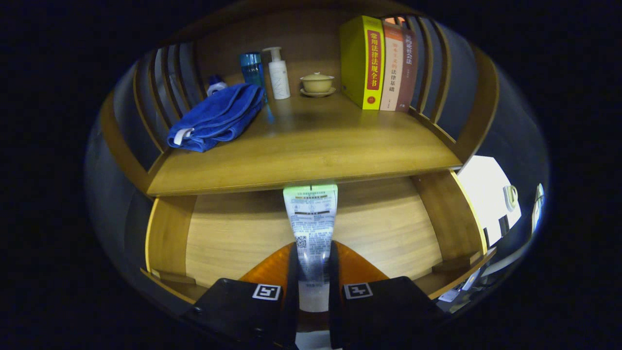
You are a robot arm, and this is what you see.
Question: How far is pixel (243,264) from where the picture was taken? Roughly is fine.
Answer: 24 centimetres

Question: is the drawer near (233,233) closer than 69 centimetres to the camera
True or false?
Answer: True

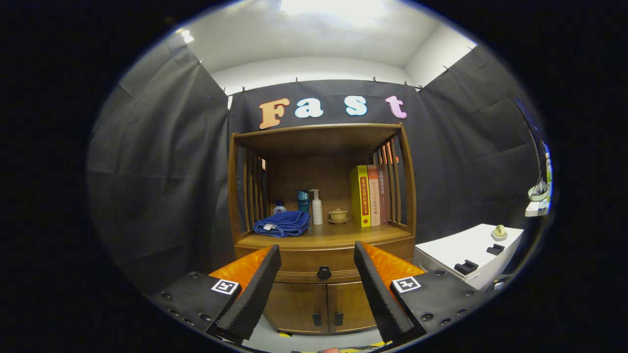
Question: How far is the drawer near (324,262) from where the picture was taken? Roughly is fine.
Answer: 43 centimetres

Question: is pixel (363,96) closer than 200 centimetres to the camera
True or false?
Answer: True

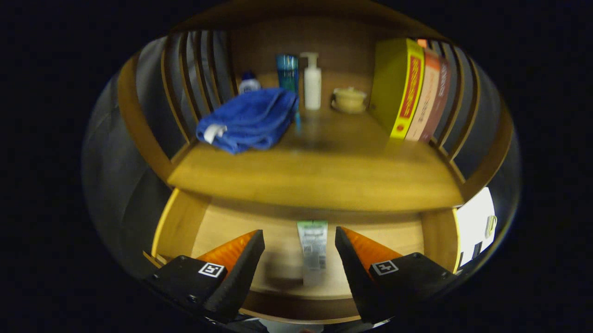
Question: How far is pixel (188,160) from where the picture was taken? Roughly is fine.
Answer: 26 centimetres

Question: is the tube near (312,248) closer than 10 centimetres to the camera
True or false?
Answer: False

